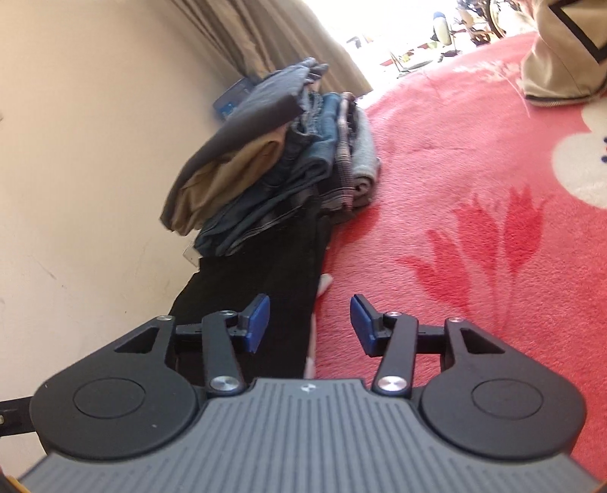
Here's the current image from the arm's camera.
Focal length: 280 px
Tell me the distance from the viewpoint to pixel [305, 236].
26.1 centimeters
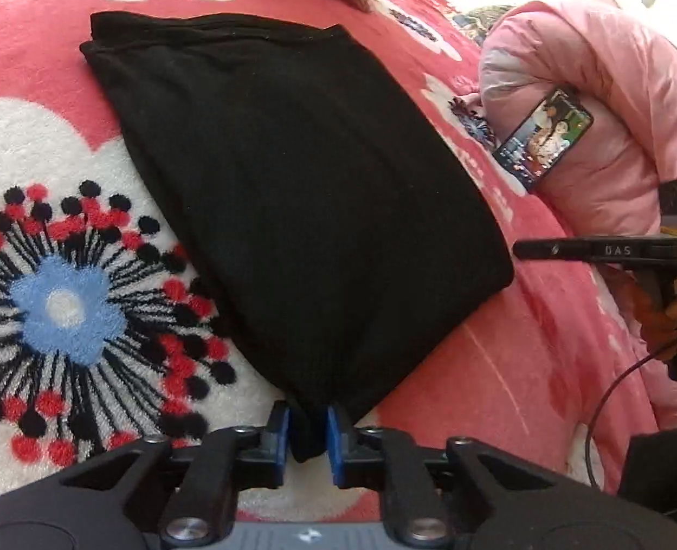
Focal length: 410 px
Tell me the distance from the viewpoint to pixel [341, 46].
31.8 centimeters
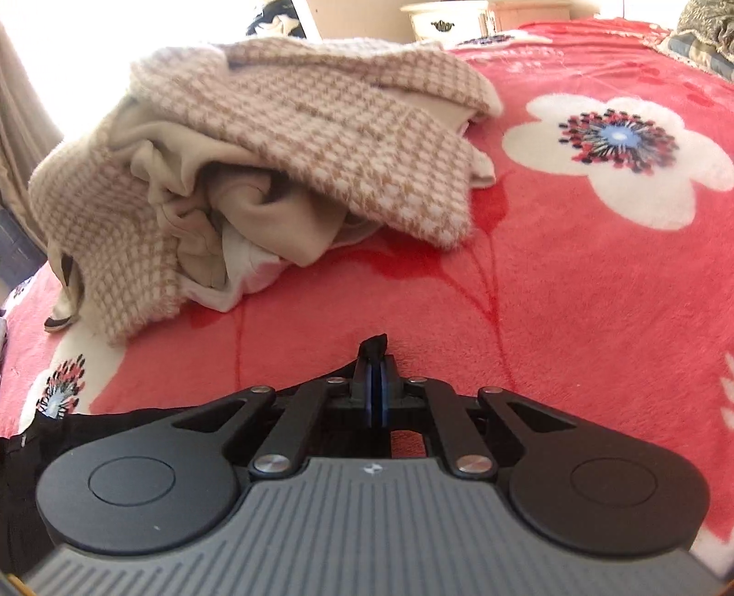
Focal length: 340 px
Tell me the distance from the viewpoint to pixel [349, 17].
106.7 centimeters
